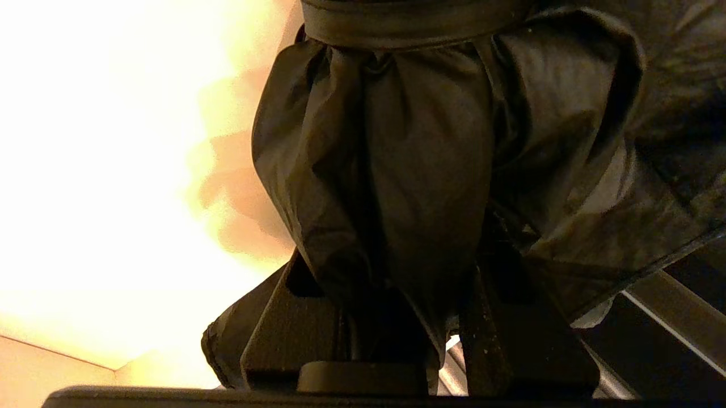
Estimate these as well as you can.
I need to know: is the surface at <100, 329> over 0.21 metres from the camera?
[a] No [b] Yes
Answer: [b]
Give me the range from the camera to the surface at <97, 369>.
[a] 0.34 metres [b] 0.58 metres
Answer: [a]
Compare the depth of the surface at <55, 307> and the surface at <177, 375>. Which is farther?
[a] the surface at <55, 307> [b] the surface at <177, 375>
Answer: [b]
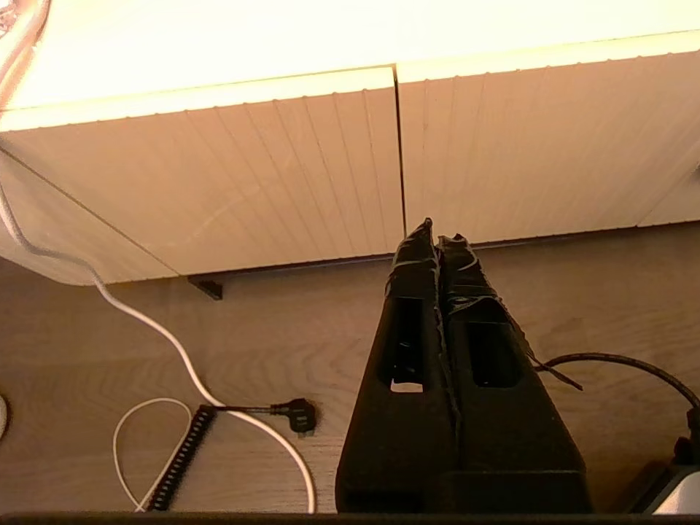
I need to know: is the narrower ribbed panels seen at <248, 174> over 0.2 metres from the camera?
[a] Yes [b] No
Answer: [a]
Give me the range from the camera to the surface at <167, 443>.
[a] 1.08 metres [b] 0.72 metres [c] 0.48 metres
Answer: [b]
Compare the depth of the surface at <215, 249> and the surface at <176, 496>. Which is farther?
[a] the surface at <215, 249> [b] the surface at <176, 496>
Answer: [b]
